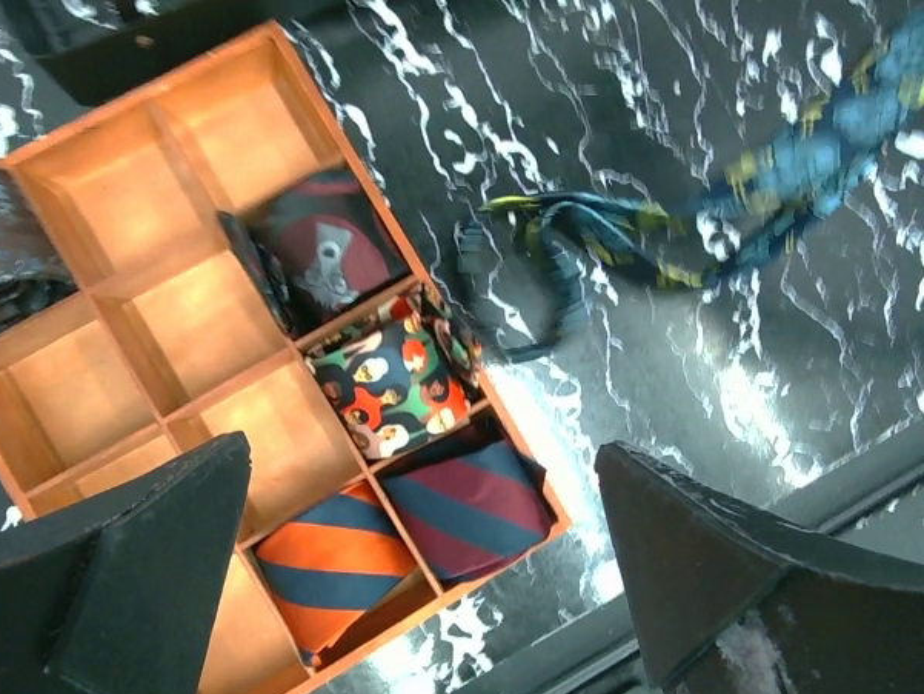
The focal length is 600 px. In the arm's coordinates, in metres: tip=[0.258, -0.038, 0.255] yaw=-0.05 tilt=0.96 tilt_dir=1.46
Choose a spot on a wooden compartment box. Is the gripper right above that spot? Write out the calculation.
Wooden compartment box: at (166, 354)
Going straight down, the gripper lands at: (400, 440)
Gap right in the picture ≈ -0.147 m
Gap up in the picture ≈ 0.051 m
Picture right, in the arm's axes = (cos(yaw), sin(yaw)) = (cos(-0.05), sin(-0.05)) = (0.999, -0.050)
Picture up, in the arm's axes = (-sin(yaw), cos(yaw)) = (0.050, 0.999)
Move = gap right * picture right + gap up * picture up = -0.147 * (0.999, -0.050) + 0.051 * (0.050, 0.999) = (-0.144, 0.058) m
Target = tip + move = (0.258, -0.038) + (-0.144, 0.058) = (0.114, 0.020) m
Length of the move = sqrt((-0.144)^2 + 0.058^2) = 0.155 m
Lined up (within 0.02 m)? 0.155 >= 0.02, so no
